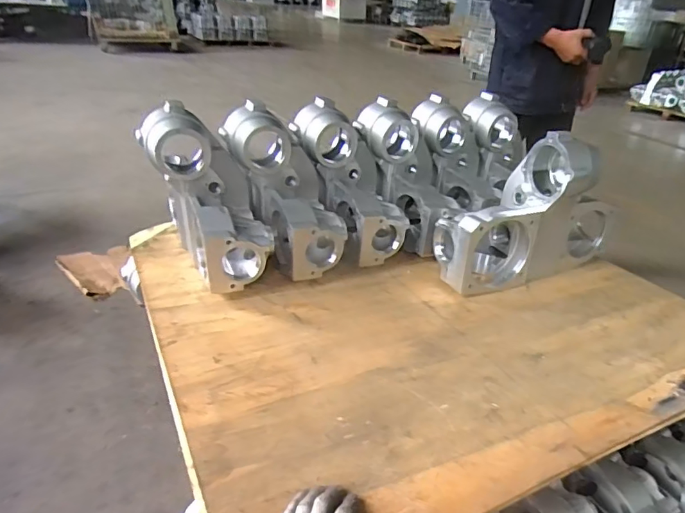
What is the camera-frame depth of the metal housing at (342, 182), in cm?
115.1
